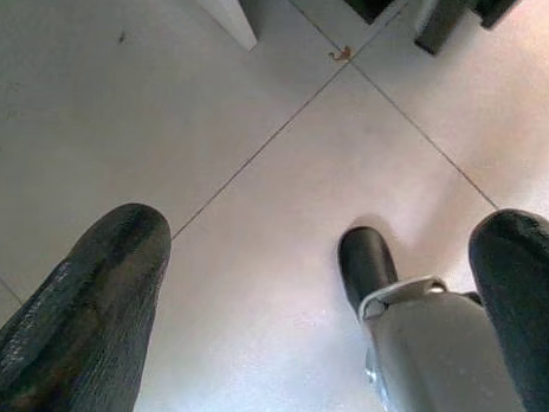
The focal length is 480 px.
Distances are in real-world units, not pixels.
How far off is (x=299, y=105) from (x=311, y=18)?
0.113 meters

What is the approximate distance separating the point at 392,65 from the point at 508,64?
0.474ft

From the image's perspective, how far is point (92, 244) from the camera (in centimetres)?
8.1

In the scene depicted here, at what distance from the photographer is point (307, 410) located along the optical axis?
62.5 cm

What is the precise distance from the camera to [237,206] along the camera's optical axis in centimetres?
63.6

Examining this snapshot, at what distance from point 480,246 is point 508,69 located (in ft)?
1.935

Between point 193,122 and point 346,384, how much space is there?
39.5cm

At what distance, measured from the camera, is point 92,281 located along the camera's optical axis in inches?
2.82

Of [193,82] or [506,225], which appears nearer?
[506,225]

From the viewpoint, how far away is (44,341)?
0.202ft

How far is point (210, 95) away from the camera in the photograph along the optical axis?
25.13 inches

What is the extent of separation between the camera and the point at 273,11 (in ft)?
2.064

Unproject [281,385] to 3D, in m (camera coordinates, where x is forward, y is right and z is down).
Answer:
(0.629, 0.009, 0.236)

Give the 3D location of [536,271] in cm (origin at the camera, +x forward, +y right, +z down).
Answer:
(7.7, 4.3, 1.1)

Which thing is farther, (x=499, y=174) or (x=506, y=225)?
(x=499, y=174)

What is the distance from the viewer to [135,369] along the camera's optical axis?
85 millimetres

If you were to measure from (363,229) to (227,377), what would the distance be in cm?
26.6

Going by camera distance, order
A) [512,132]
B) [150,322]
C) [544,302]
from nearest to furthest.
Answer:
[544,302] → [150,322] → [512,132]

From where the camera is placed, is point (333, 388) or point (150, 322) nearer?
point (150, 322)

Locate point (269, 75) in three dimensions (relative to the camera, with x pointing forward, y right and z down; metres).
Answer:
(0.631, -0.007, -0.170)

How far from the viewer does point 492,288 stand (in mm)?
93

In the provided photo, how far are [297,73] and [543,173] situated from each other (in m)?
0.337

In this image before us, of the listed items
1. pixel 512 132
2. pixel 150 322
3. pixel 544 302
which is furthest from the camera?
pixel 512 132
